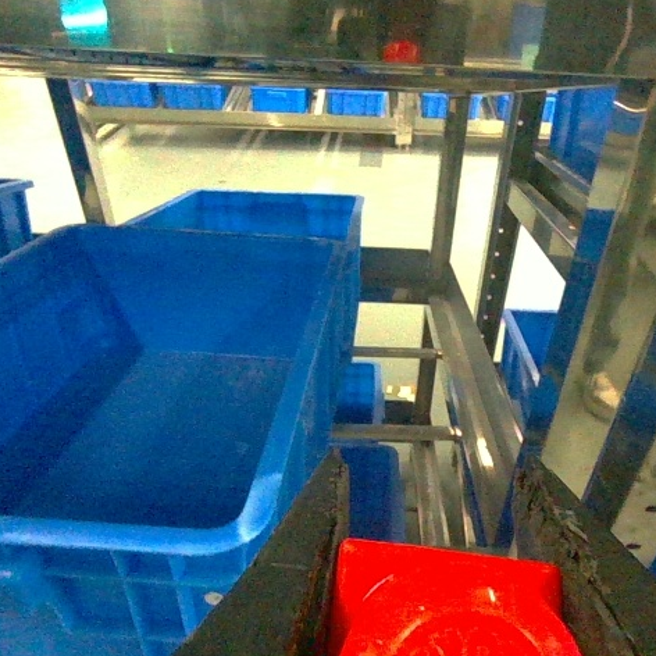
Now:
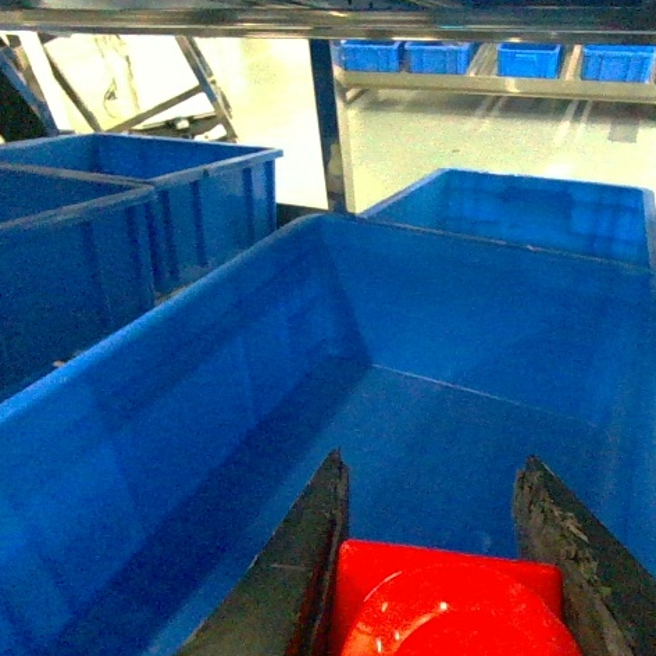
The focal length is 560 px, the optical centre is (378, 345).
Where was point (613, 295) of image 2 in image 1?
[314, 263]
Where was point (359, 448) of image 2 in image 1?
[137, 410]
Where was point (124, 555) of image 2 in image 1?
out of view
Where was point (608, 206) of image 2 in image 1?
[333, 211]
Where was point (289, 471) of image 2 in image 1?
[75, 436]
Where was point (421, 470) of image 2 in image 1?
[191, 416]
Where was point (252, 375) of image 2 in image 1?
[28, 363]
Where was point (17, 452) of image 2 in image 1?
out of view
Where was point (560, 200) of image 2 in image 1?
[297, 210]
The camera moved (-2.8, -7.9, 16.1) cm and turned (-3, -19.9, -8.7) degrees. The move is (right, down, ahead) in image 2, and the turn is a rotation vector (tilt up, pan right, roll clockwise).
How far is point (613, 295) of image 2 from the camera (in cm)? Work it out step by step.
Match in image 1: (314, 263)
Lens distortion: small
With the camera's turn undone = (314, 263) rotated by (3, 19.9, 8.7) degrees = (527, 236)
Disparity in x = 527 − 613 = -86 px
Pixels from centre = 527 − 378 = 149 px
Depth = (focal length × move right − pixels from centre × move ahead) ÷ disparity = (560 × (-2.8) − 149 × 16.1) ÷ (-86) = (-1568 − 2398.9) ÷ (-86) = -3966.9 ÷ (-86) = 46.1 cm
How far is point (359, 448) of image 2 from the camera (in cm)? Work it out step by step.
Match in image 1: (137, 410)
Lens distortion: small
With the camera's turn undone = (137, 410) rotated by (3, 19.9, 8.7) degrees = (341, 356)
Disparity in y = 356 − 448 = -92 px
Pixels from centre = 356 − 345 = 11 px
Depth = (focal length × move down − pixels from centre × move ahead) ÷ disparity = (560 × (-7.9) − 11 × 16.1) ÷ (-92) = (-4424 − 177.1) ÷ (-92) = -4601.1 ÷ (-92) = 50.0 cm
